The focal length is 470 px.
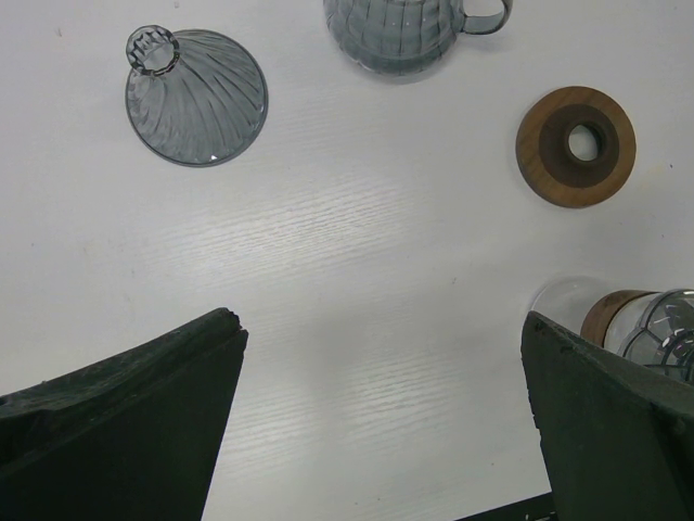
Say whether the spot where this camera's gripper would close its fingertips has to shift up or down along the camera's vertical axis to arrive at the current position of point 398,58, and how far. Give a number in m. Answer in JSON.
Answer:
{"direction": "up", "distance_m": 0.173}

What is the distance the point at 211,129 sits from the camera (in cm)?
37.9

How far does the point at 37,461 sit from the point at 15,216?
387 millimetres

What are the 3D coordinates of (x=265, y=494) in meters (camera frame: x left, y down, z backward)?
(0.065, 0.188, -0.382)

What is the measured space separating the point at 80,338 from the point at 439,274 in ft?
0.943

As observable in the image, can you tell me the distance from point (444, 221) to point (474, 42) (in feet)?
0.501

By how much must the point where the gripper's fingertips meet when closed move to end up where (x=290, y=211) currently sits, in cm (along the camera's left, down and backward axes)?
(5.5, -5.8, -23.6)

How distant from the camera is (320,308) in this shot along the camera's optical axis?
1.259ft

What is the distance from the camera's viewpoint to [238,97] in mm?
381

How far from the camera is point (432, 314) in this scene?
15.05 inches

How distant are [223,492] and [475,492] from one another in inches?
8.06

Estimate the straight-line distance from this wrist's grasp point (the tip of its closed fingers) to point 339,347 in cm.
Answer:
24.0

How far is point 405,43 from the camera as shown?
34.4 cm

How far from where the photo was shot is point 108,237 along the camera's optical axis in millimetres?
387

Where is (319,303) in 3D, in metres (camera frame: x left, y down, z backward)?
(0.021, 0.035, -0.384)

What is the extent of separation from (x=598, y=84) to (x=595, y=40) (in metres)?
0.038

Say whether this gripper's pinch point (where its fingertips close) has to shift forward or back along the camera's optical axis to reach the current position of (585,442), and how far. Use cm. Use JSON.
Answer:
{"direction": "back", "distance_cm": 5.8}

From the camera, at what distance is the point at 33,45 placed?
390 mm

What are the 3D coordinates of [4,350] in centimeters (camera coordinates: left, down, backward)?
(26.2, 6.9, -38.7)

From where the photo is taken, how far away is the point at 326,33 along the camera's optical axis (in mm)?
387

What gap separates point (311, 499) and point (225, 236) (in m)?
0.223

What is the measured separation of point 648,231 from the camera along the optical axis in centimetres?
38.0
